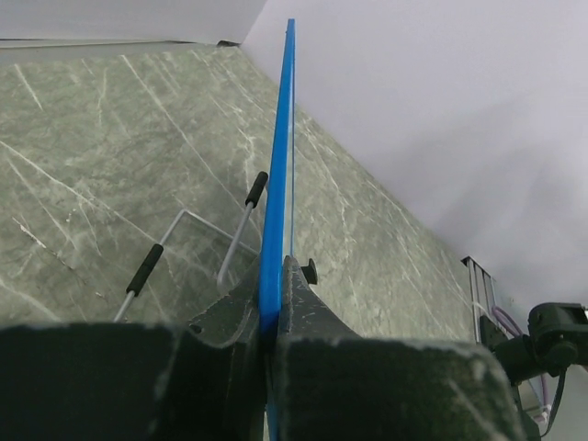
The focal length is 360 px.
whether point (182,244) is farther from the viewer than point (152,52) No.
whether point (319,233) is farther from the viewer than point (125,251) Yes.
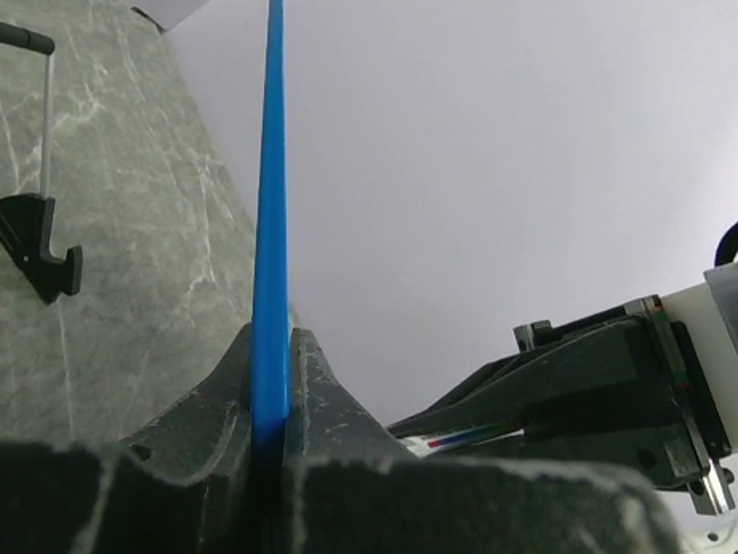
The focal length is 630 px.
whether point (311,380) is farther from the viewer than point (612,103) No.
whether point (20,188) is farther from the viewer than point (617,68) No.
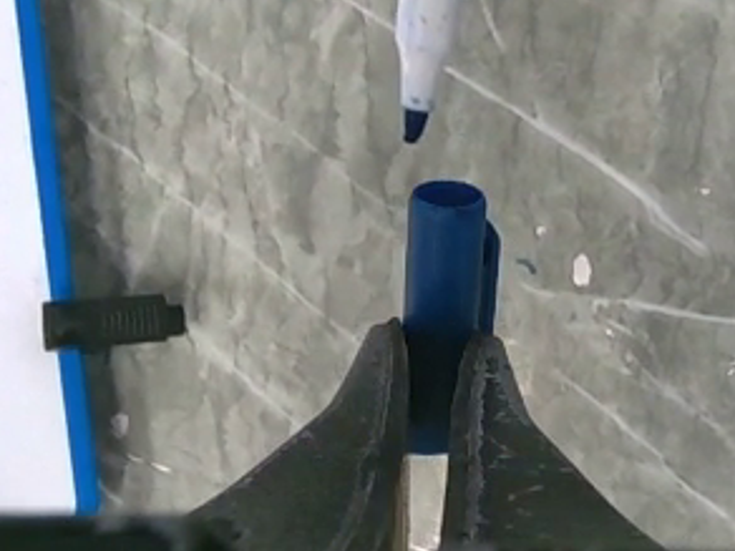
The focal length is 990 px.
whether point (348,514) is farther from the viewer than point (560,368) No.
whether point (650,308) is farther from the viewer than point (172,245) No.
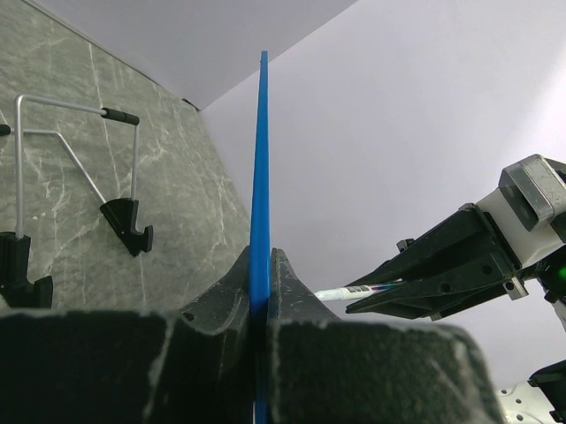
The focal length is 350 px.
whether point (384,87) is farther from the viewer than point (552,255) Yes.
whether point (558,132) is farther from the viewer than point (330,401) Yes.
